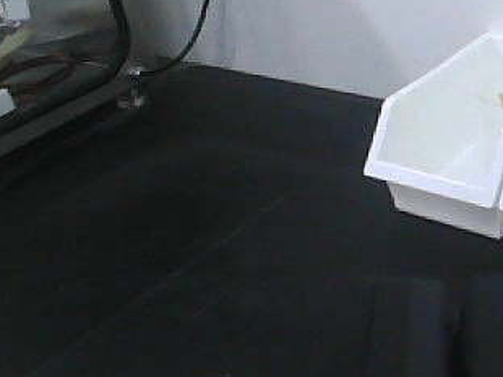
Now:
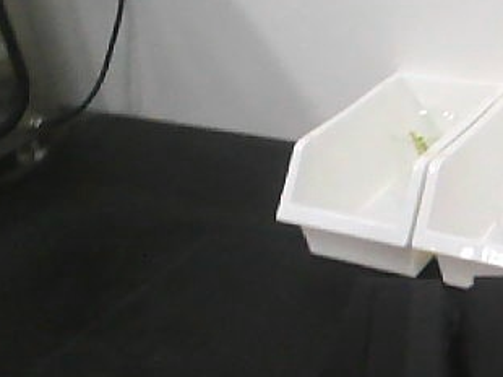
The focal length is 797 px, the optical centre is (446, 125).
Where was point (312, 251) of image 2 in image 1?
[397, 207]
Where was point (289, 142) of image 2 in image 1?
[378, 99]
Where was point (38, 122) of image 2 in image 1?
[137, 71]
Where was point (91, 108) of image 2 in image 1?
[187, 59]
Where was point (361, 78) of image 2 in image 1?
[449, 38]
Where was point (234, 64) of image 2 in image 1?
[324, 20]
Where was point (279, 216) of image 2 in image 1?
[367, 172]
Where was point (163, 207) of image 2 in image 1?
[254, 159]
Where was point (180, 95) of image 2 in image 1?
[272, 50]
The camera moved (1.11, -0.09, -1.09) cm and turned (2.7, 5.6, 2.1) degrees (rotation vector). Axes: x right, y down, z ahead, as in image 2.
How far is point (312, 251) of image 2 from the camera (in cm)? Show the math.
In image 1: (397, 207)
Lens distortion: small
Without the rotation = (397, 207) rotated by (-2.7, -5.6, -2.1) degrees = (321, 249)
Parallax in x = 321 - 312 = 9 px, too small to triangulate
Depth by eye ≈ 82.5 cm
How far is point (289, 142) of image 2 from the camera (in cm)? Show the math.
In image 1: (378, 99)
Lens distortion: small
Without the rotation = (378, 99) rotated by (-2.7, -5.6, -2.1) degrees = (298, 140)
Parallax in x = 298 - 289 = 9 px, too small to triangulate
Depth by eye ≈ 108.5 cm
